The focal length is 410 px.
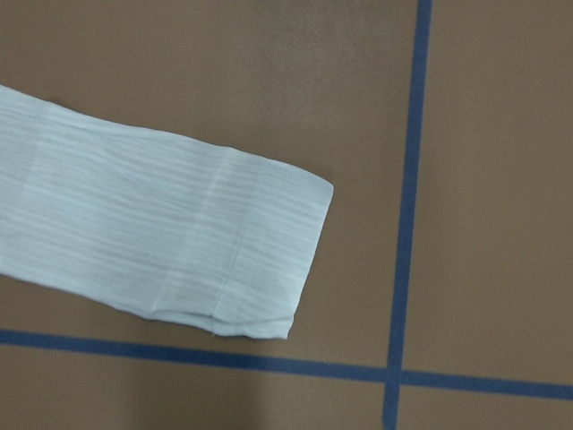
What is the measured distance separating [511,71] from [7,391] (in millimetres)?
407

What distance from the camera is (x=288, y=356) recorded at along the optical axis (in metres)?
0.279

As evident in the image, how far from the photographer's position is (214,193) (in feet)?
0.918

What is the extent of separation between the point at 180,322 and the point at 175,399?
0.170ft

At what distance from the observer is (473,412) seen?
27.7cm

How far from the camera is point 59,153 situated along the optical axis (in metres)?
0.283

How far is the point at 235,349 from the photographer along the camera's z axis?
11.01 inches

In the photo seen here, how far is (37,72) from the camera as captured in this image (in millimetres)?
287

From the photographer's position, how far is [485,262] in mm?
280

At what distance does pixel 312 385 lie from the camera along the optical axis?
27.8 cm

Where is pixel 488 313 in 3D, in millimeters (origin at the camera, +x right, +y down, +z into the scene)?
(135, 68, 279)

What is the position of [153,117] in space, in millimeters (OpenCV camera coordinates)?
(-92, -66, 285)

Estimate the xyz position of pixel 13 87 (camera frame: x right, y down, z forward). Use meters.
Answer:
(-0.190, -0.088, 0.287)

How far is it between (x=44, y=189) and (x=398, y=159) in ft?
0.797

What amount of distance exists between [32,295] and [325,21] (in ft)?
0.901

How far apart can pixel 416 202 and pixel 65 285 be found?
9.62 inches

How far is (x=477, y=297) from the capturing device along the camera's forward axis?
0.917ft

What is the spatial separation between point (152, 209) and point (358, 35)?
7.29 inches
